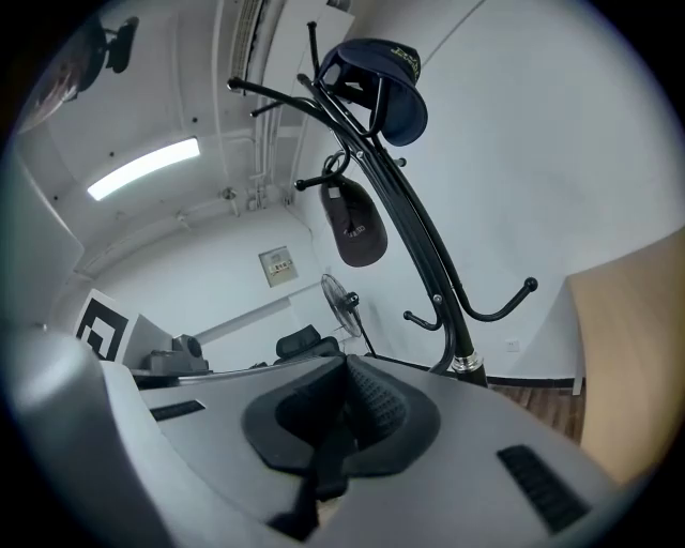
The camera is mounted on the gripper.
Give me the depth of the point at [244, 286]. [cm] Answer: 220.3 centimetres
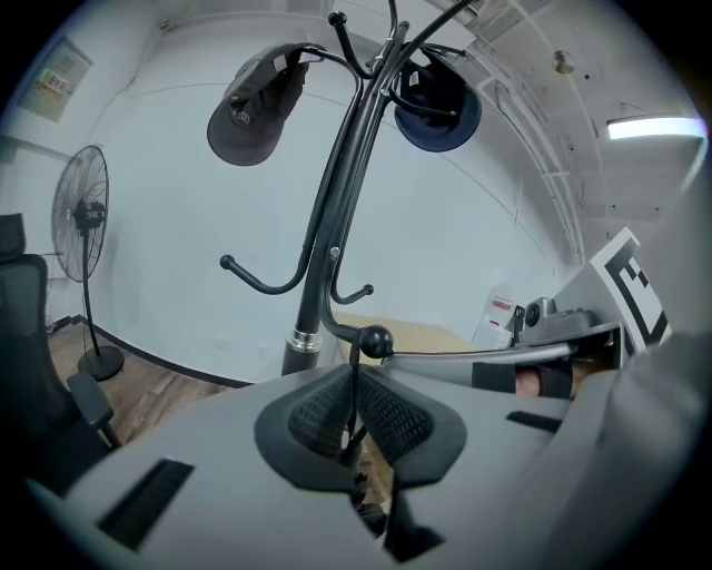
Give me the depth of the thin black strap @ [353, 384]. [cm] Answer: 10.1 centimetres
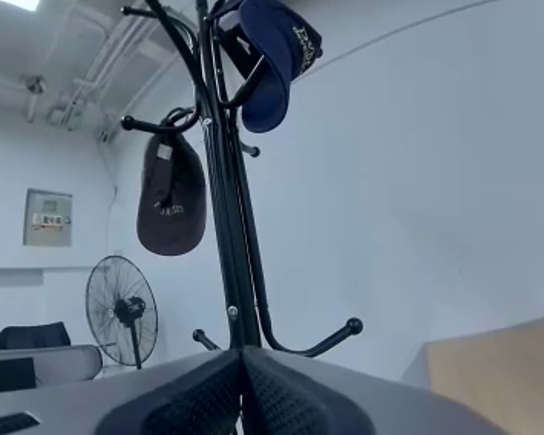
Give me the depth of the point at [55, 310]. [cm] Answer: 154.4 centimetres
